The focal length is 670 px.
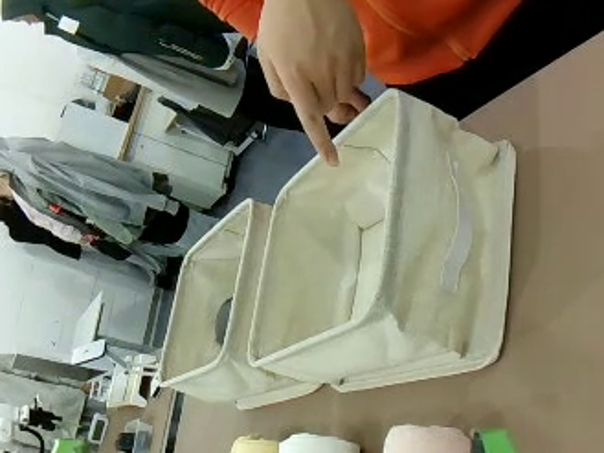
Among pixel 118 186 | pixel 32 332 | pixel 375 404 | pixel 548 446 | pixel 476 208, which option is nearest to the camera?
pixel 548 446

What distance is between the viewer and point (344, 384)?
2.411 ft

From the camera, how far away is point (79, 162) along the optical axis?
2.675 metres

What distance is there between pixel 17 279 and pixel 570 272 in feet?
17.784

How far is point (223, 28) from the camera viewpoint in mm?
2362

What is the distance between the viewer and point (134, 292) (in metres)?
4.608

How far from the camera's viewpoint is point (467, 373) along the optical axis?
1.850ft

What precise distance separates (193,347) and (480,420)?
0.570m

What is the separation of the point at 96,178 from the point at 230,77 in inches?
28.36

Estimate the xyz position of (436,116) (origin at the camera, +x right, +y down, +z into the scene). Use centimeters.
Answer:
(11.9, -9.9, 58.1)

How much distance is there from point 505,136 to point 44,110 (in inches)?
239.22

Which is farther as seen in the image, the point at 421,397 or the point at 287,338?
the point at 287,338

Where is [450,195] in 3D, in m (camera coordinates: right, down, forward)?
(0.127, -0.028, 0.560)

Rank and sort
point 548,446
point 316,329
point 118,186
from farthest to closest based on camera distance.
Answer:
point 118,186 → point 316,329 → point 548,446

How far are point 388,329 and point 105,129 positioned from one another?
202.12 inches

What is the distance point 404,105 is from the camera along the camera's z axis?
56.4 cm

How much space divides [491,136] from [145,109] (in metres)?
3.954

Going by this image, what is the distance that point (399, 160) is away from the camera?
538mm

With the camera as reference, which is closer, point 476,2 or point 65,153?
point 476,2

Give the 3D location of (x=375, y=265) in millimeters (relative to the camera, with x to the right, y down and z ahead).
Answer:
(85, 44, 765)

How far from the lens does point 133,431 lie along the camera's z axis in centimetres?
227.0

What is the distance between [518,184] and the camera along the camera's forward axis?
0.587 metres

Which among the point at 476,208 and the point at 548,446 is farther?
the point at 476,208
